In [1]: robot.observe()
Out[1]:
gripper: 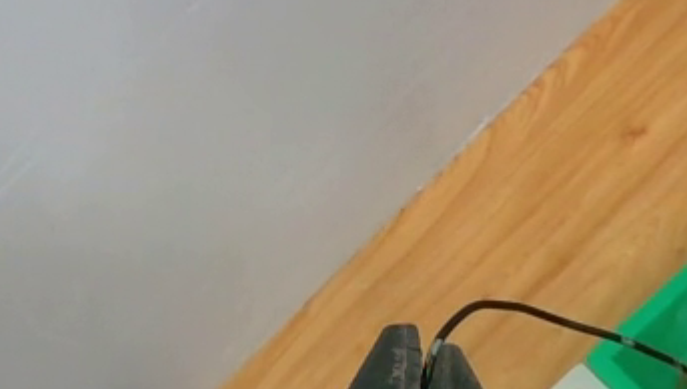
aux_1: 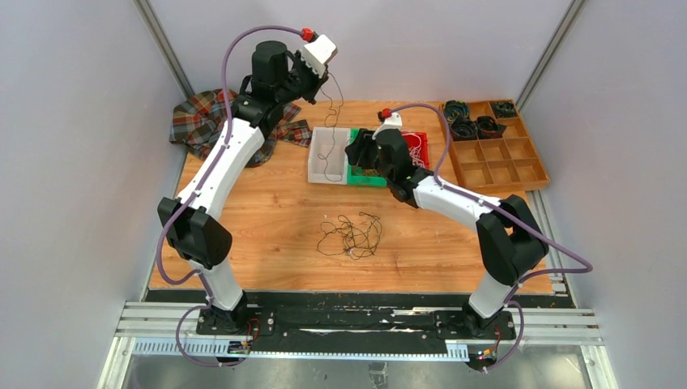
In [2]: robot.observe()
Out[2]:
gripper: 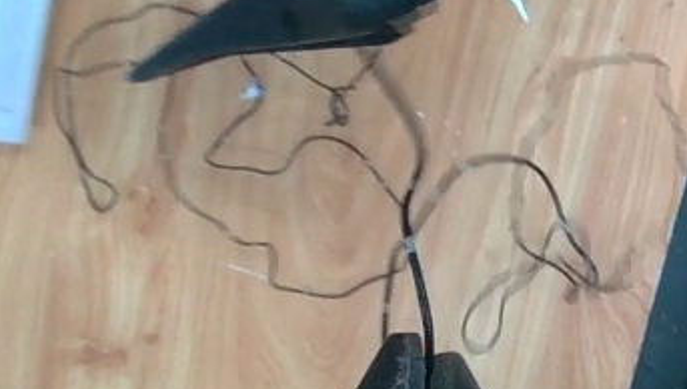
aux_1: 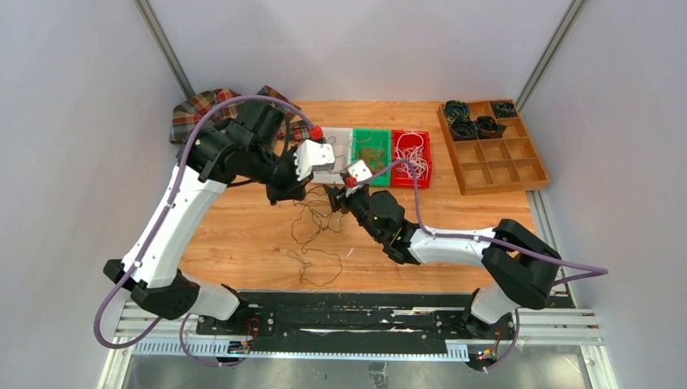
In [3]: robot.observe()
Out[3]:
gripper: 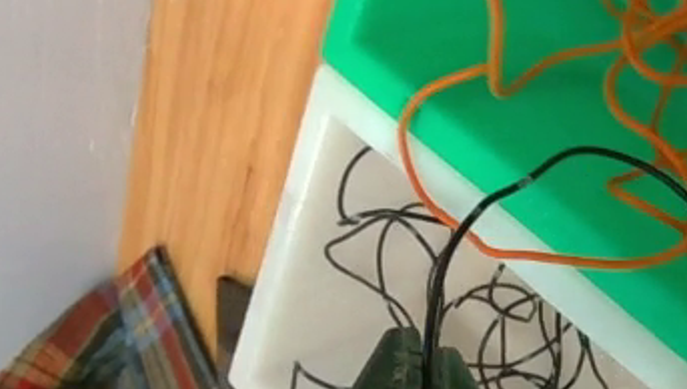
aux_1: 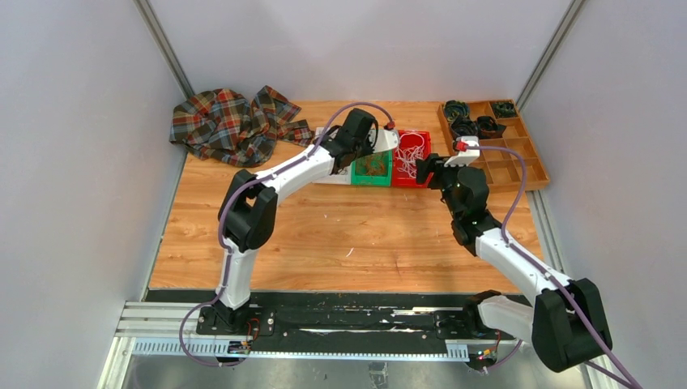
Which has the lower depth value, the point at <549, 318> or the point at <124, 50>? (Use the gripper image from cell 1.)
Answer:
The point at <124, 50> is nearer the lens.
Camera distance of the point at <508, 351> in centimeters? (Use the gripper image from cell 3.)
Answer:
Roughly 29.7 cm from the viewpoint.
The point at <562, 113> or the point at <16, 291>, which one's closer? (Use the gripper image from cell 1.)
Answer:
The point at <16, 291> is closer.
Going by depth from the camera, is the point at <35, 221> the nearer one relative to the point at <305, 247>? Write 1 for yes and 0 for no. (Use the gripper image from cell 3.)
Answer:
0
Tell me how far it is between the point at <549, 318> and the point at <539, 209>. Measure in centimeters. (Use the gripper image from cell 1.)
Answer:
Best guess: 7.8 cm.
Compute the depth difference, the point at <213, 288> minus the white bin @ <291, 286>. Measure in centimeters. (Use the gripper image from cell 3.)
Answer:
Approximately 17.6 cm.
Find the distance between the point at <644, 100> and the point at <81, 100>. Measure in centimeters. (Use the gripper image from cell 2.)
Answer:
Roughly 29.0 cm in a straight line.
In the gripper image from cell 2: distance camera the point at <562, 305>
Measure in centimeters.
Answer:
It's about 44.4 cm away.
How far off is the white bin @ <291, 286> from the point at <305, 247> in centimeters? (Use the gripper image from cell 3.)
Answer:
That's roughly 1.4 cm.
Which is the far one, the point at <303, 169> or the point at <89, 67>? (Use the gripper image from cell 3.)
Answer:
I think the point at <89, 67>.
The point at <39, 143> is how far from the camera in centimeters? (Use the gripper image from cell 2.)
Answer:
About 47.4 cm from the camera.
